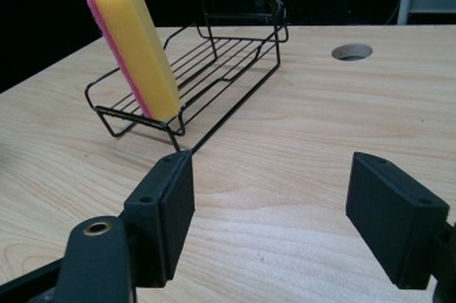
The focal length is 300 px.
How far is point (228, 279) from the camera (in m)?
0.187
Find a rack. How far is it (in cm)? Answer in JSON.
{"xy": [217, 61], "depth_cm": 43.3}
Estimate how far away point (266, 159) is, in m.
0.260
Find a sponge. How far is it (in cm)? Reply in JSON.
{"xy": [121, 16], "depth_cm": 21.1}
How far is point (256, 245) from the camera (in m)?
0.201
